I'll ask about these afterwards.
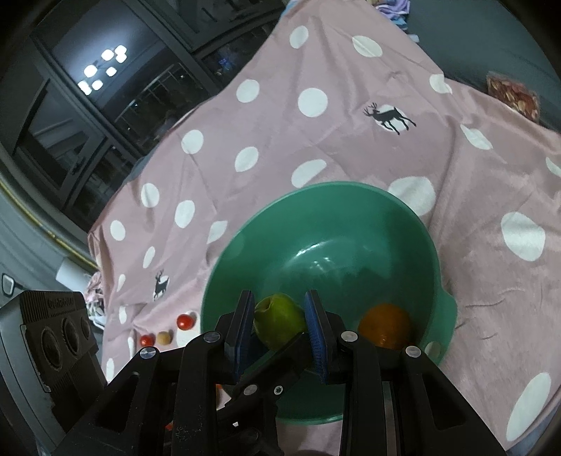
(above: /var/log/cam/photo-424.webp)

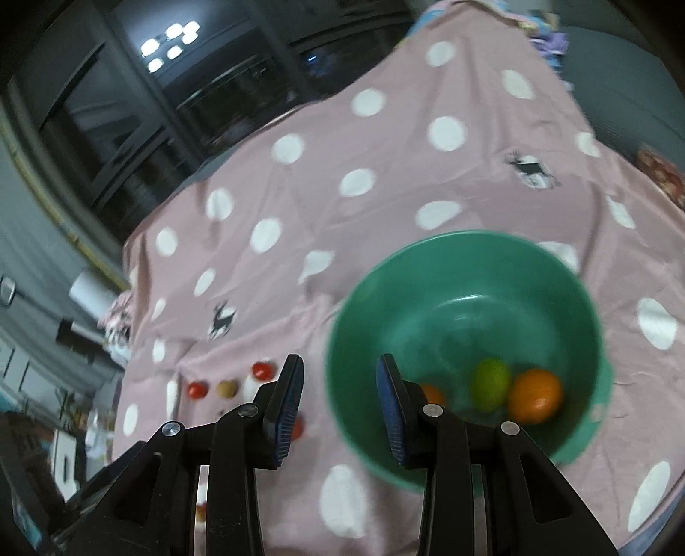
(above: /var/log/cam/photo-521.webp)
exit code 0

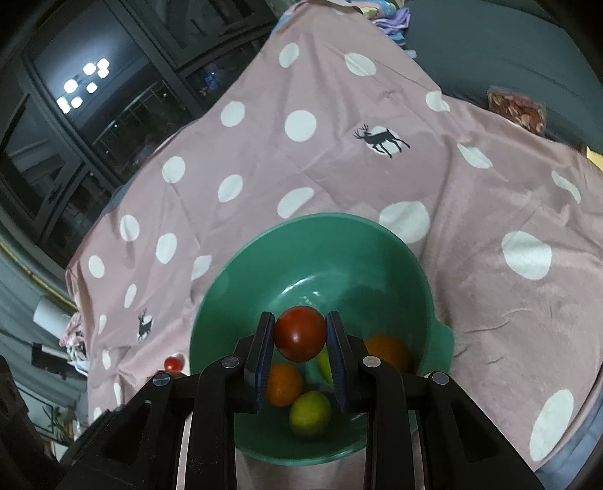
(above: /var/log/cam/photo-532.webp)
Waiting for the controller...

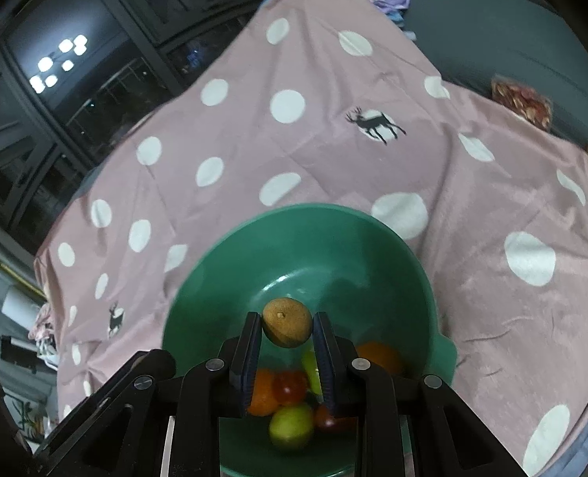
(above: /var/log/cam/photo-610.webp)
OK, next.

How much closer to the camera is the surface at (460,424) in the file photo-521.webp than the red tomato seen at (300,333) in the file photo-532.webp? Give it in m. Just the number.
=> 0.037
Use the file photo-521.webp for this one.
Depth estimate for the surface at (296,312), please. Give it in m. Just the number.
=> 0.311
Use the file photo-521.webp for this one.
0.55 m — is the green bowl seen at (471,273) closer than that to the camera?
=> yes
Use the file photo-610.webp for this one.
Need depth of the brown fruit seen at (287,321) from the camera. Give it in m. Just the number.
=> 0.112
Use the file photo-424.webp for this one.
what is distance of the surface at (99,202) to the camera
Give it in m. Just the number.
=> 1.032
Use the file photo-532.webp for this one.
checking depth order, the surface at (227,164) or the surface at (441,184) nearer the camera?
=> surface at (441,184)
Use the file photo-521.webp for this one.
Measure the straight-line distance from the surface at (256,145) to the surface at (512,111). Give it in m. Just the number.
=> 0.521
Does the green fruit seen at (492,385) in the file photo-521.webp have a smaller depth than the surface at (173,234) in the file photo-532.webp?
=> yes
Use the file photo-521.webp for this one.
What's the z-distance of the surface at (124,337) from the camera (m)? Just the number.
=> 0.596
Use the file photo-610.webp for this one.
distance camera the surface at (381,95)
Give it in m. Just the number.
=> 0.359
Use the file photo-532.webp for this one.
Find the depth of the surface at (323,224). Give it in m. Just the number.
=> 0.210
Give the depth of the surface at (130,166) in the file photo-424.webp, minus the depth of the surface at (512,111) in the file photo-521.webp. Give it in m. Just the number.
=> 0.676
